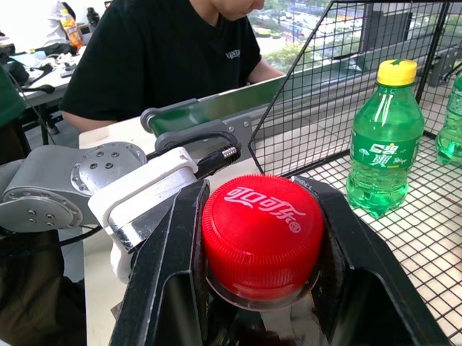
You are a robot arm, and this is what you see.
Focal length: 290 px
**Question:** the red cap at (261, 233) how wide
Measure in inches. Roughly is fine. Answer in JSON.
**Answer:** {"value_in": 1}

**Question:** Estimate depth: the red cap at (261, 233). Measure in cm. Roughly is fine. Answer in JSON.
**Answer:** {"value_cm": 7}

